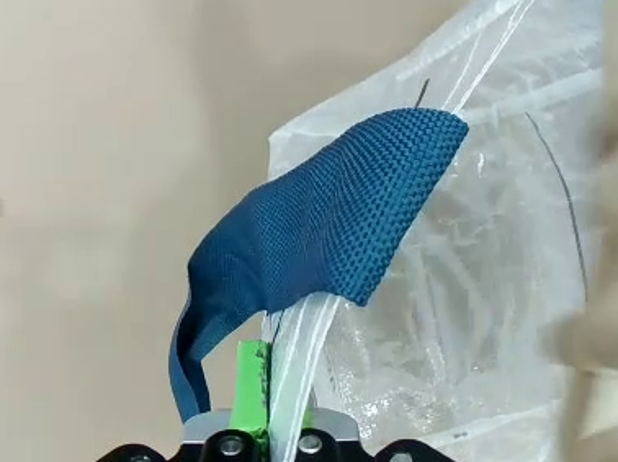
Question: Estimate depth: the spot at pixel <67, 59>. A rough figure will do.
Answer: 385 millimeters or so.

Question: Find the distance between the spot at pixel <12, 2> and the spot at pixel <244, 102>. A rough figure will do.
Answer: roughly 192 millimeters

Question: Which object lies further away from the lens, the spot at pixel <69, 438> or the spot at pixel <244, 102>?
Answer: Probably the spot at pixel <244, 102>.

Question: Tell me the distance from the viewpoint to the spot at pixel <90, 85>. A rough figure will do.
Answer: Around 388 millimeters.

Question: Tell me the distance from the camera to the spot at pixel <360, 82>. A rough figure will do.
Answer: The depth is 431 millimeters.

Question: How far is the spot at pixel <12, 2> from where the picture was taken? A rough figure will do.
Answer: 377 millimeters or so.

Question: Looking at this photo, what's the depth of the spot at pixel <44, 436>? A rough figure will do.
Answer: Somewhere near 353 millimeters.

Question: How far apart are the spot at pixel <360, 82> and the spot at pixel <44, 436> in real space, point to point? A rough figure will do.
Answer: Around 337 millimeters.

